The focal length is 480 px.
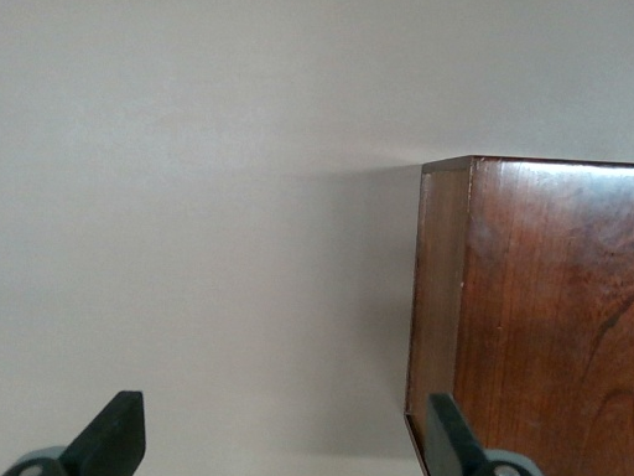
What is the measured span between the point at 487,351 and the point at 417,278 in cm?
19.5

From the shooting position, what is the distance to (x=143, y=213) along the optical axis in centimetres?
63.6

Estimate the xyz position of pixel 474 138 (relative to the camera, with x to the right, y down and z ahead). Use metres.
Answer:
(0.204, -0.129, 0.619)

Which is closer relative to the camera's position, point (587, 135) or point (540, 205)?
point (540, 205)

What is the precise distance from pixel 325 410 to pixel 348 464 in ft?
0.279

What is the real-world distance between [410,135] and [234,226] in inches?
10.15

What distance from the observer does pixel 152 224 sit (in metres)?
0.637

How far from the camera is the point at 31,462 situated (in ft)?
0.365

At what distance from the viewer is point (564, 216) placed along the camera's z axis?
41.9cm

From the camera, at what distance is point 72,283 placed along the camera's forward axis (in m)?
0.647

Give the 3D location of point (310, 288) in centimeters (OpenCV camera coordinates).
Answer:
(-0.9, 6.7, 64.3)

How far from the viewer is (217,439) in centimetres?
66.8

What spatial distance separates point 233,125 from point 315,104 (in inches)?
4.30

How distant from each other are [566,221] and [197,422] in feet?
1.743

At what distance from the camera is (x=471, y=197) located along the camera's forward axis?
41.9cm

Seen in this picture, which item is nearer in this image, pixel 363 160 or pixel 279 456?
pixel 363 160

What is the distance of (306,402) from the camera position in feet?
2.166

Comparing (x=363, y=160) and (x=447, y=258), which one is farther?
(x=363, y=160)

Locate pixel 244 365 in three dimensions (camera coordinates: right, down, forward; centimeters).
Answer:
(-9.9, 17.3, 65.6)

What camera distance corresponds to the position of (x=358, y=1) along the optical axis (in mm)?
602

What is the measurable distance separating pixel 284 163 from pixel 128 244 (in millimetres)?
236

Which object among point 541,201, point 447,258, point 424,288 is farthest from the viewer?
point 424,288

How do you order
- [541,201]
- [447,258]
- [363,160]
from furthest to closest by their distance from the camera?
[363,160] > [447,258] > [541,201]
